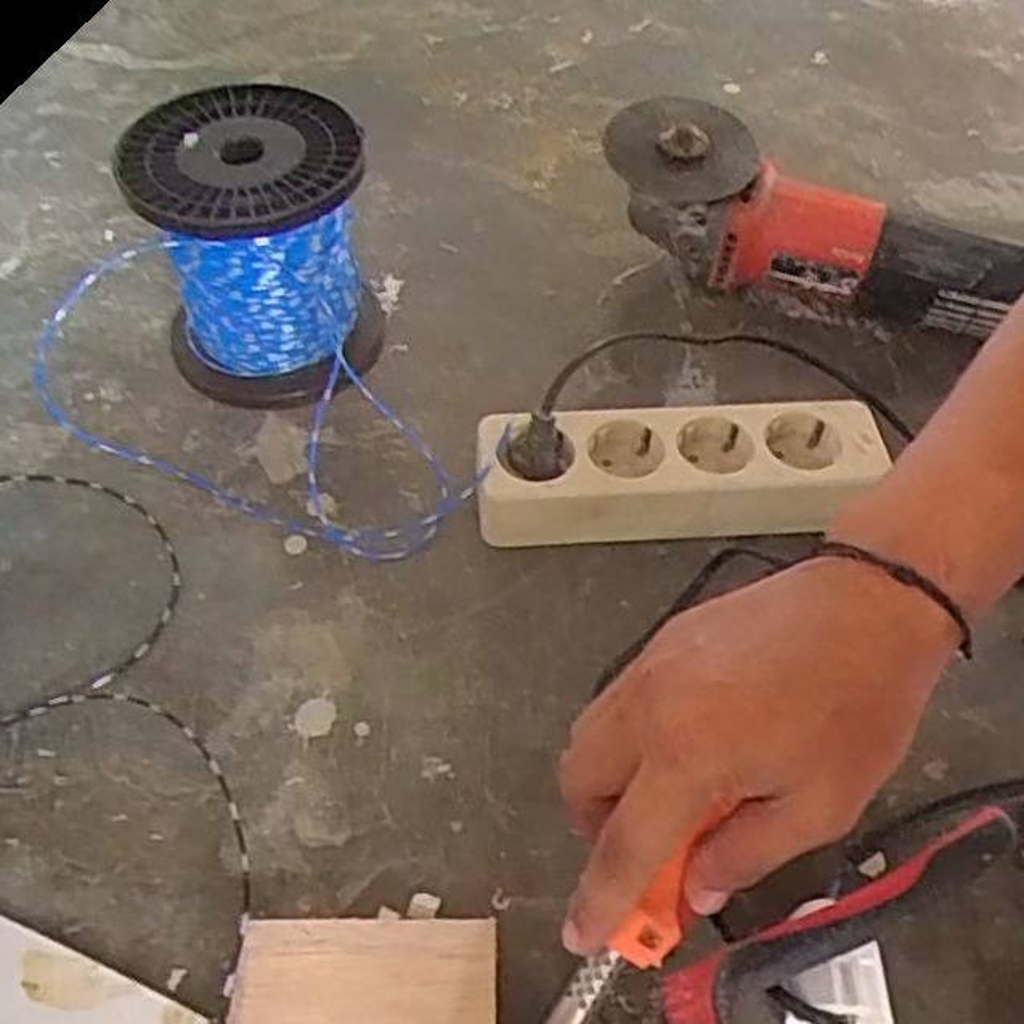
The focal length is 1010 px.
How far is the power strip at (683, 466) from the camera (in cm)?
51.2
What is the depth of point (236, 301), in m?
0.492
